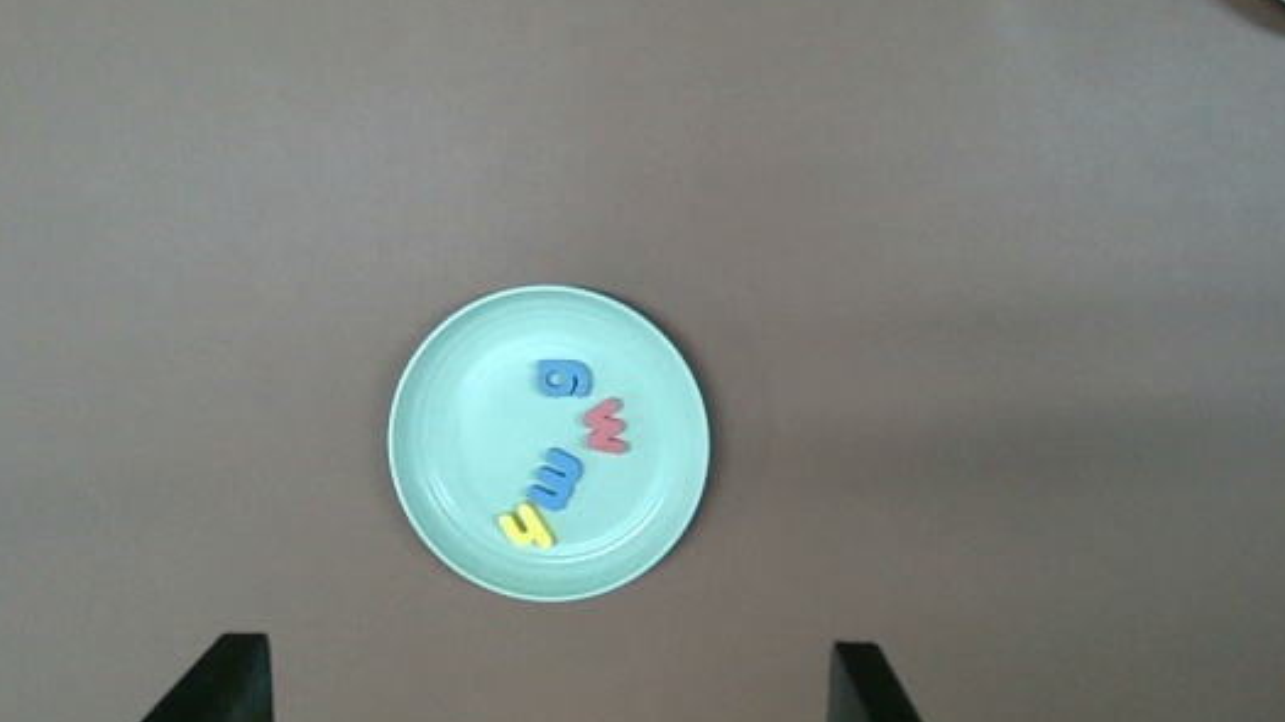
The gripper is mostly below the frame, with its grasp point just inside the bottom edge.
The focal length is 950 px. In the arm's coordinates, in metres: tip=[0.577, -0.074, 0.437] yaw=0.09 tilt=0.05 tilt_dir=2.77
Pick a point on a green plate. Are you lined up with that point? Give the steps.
Green plate: pixel (471, 409)
Going straight down, the gripper lands at: (627, 383)
Error right in the image ~ -0.101 m
Error up in the image ~ -0.016 m
Image right, in the arm's axes = (cos(yaw), sin(yaw)) = (cos(0.09), sin(0.09)) = (0.996, 0.090)
Image up, in the arm's axes = (-sin(yaw), cos(yaw)) = (-0.090, 0.996)
Move = error right * image right + error up * image up = -0.101 * (0.996, 0.090) + (-0.016) * (-0.090, 0.996) = (-0.099, -0.025) m
Target = tip + move = (0.577, -0.074) + (-0.099, -0.025) = (0.478, -0.099) m
Length of the move = sqrt((-0.099)**2 + (-0.025)**2) = 0.102 m
Lined up (within 0.02 m)? 0.102 >= 0.02, so no
